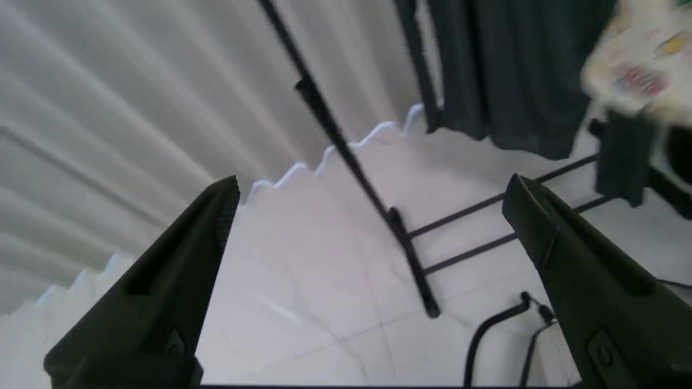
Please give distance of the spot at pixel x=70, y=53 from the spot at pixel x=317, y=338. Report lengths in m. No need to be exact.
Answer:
1.14m
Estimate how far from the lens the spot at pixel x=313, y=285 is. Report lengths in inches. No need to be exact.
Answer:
49in
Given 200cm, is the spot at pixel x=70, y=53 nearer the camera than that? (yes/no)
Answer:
Yes
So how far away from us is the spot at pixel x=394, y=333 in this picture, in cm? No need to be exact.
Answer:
104cm
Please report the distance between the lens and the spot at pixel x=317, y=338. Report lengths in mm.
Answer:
1117mm
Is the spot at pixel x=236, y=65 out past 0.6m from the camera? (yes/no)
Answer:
Yes
